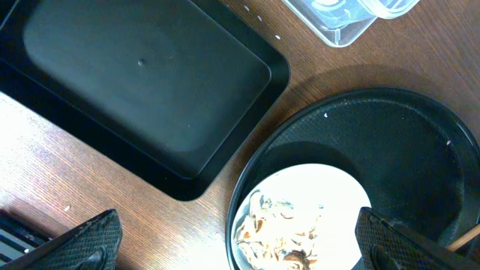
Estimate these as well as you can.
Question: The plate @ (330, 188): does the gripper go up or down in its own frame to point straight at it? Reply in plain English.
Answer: To aim directly at the plate @ (330, 188), the end effector must shift, in its own frame, down.

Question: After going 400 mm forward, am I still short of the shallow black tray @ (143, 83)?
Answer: Nope.

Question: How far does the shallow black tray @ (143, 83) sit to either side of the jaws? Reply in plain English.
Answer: The horizontal offset in the image from the tool tip to the shallow black tray @ (143, 83) is 10.8 cm to the left.

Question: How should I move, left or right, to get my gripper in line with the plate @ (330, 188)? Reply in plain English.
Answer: To bring the tool in line with the plate @ (330, 188), nudge it right.

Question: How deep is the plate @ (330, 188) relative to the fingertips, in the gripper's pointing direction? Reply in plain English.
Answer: Along the gripper's pointing direction, the plate @ (330, 188) lies ahead of the fingertips by 18.3 cm.

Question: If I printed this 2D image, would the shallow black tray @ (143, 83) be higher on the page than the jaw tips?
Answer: Yep.

